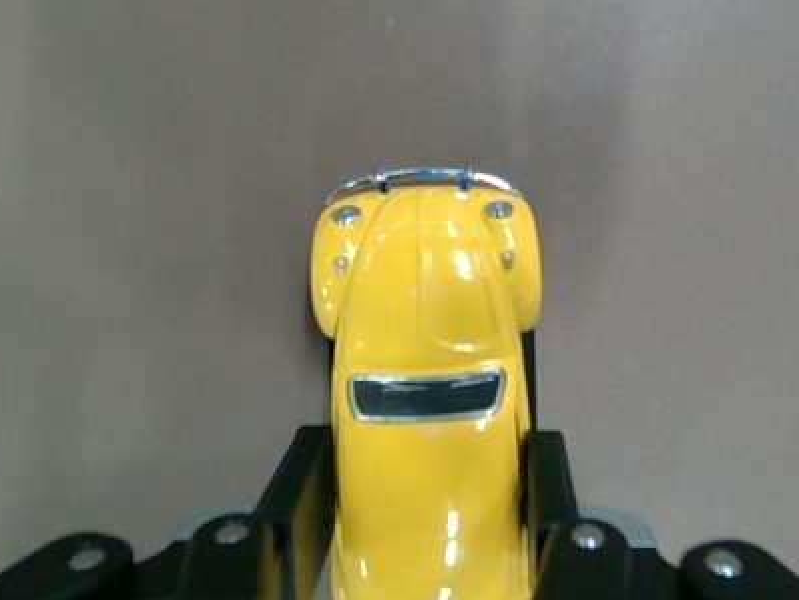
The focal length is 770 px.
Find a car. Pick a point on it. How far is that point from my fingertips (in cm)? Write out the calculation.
Where the fingertips would meet: pixel (434, 473), depth ~ 16.4 cm
Car: pixel (425, 254), depth ~ 14.6 cm
Ahead = object depth - fingertip depth = 14.6 - 16.4 = -1.8 cm
Right of the fingertips ~ 0.0 cm
Down from the fingertips ~ -4.8 cm
Distance = sqrt(ahead**2 + right**2 + down**2) = sqrt((-1.8)**2 + 0.0**2 + (-4.8)**2) = 5.1 cm
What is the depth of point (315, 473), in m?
0.141
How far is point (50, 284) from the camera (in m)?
0.176
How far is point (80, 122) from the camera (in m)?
0.174
